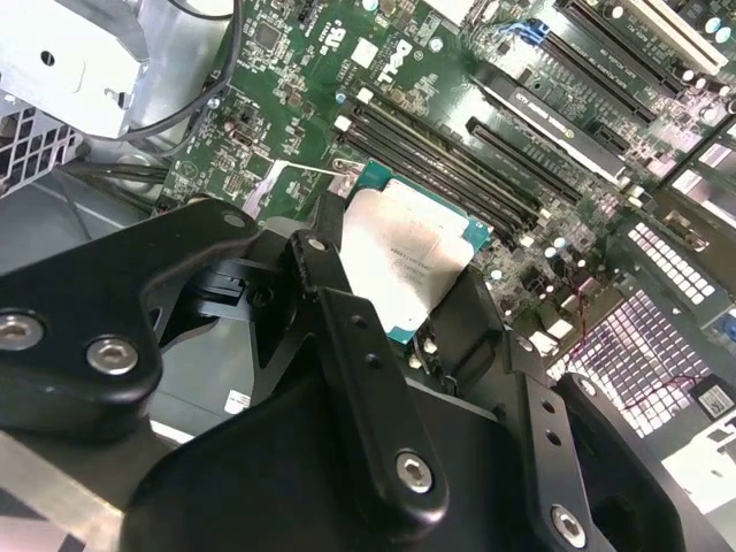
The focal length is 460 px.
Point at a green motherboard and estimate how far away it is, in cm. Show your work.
Location: (343, 83)
Opposite edges: (242, 48), (655, 186)
Size in the image = √((655 − 242)² + (186 − 48)²) = 435 px
Real size ≈ 28.3 cm
Distance = focal length × real size / size in the image = 460 × 28.3 / 435 = 29.9 cm
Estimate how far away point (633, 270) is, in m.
0.32
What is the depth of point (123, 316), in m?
0.07
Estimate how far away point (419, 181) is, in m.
0.31
